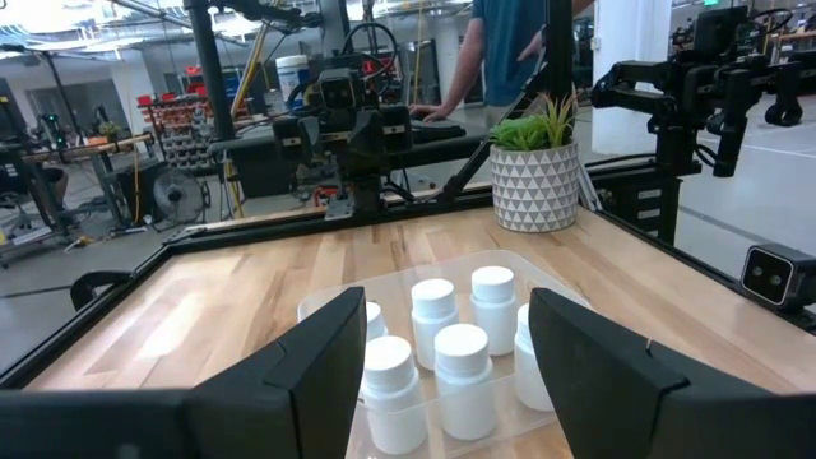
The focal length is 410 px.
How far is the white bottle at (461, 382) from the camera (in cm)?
29.4
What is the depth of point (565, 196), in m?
0.611
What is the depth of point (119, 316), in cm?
53.6
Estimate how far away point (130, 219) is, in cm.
365.2
